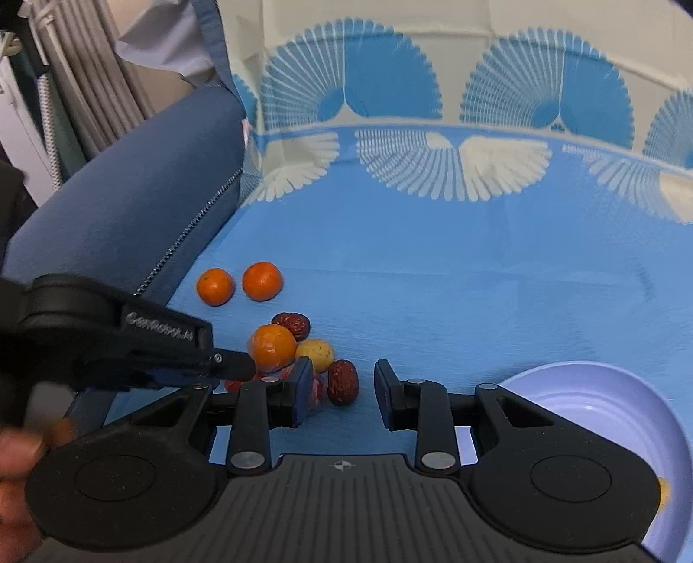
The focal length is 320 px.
[request] Next, the distance between the spot at pixel (x=542, y=317) and the lilac bowl located at (x=607, y=416). Measure in inches. A rough figure will do. Write numbers in words.
[reply] four inches
[request] Next, the distance between the spot at pixel (x=203, y=229) and the spot at pixel (x=374, y=218). Measure in inches. A rough figure will do. Write numbers in words.
[reply] nine inches
[request] Next, the distance between the spot at pixel (x=316, y=532) and the spot at pixel (x=277, y=180). Measure in inches. A rough figure will do. Write numbers in words.
[reply] nineteen inches
